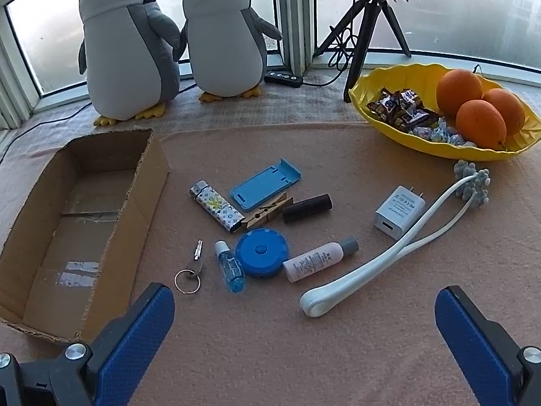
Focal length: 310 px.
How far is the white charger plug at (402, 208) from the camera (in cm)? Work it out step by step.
True size ≈ 5.2 cm
Edges: (382, 231), (416, 194)
Size in the image = √((416 - 382)² + (231 - 194)²) = 50 px
Depth = focal length × true size / size in the image = 310 × 5.2 / 50 = 32.2 cm
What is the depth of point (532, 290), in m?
0.25
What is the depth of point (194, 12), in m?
0.38
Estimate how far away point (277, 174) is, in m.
0.36
